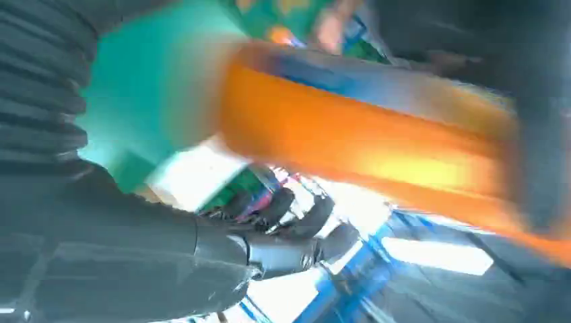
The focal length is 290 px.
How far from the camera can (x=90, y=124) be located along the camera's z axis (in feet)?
1.47

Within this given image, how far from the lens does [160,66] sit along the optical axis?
0.48m

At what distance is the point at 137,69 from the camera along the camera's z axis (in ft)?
1.45

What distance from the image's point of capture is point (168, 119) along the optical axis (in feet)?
2.01

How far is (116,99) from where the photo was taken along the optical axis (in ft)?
1.49

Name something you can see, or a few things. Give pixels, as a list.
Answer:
- blurred bottle [364,141]

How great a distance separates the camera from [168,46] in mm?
458

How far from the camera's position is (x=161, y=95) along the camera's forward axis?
53.6cm
